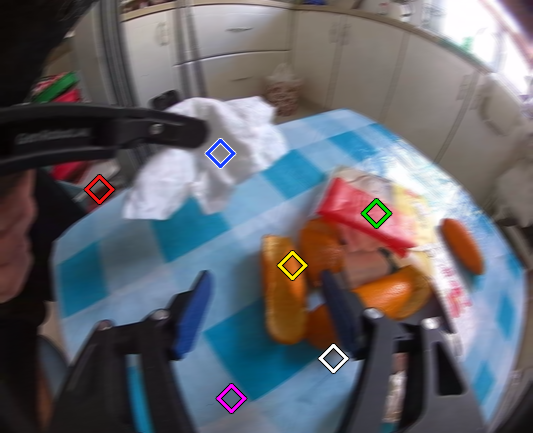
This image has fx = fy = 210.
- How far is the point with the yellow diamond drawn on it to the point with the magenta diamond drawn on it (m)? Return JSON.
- {"estimate_m": 0.094}
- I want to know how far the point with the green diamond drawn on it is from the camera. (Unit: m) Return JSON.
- {"estimate_m": 0.136}
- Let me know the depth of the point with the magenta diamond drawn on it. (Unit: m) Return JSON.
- {"estimate_m": 0.089}
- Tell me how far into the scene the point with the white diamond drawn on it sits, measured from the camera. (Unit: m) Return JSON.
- {"estimate_m": 0.106}
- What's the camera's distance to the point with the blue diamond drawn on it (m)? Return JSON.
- {"estimate_m": 0.119}
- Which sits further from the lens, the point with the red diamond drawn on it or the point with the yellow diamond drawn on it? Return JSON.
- {"estimate": "point with the red diamond drawn on it"}
